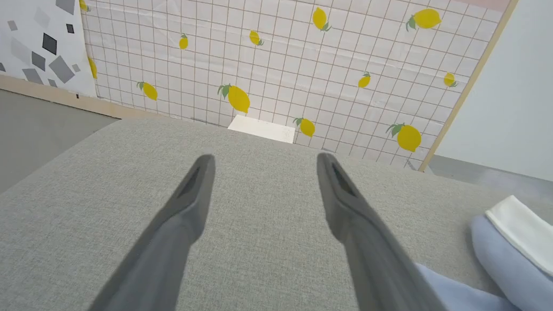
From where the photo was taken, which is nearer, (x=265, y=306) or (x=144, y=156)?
(x=265, y=306)

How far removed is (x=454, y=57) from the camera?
0.748m

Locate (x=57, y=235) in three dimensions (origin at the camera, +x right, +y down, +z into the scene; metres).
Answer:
(-0.190, 0.071, 0.210)

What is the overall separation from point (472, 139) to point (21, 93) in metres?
1.882

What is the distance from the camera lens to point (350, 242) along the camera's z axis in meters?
0.077

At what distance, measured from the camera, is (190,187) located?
0.301 feet

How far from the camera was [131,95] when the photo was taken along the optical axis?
937 mm

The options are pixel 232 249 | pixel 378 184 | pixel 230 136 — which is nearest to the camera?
pixel 232 249

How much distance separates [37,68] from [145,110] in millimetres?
471

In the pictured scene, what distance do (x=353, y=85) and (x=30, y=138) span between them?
1107 millimetres

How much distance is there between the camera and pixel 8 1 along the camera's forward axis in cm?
77.8

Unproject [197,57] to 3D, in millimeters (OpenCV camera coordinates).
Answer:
(-260, -324, 829)

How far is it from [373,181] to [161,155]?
0.924ft

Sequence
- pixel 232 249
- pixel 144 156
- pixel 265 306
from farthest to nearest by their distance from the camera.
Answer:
pixel 144 156, pixel 232 249, pixel 265 306

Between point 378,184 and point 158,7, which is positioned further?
point 158,7

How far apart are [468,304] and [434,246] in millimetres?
60

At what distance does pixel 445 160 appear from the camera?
1114mm

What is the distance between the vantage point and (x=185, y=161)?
1.055 feet

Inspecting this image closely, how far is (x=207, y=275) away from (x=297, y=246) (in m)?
0.085

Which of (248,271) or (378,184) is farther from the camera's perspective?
(378,184)

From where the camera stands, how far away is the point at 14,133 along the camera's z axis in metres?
0.818

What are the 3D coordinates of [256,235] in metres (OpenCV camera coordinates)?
(-0.019, 0.075, 0.247)

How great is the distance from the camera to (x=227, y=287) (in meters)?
0.202
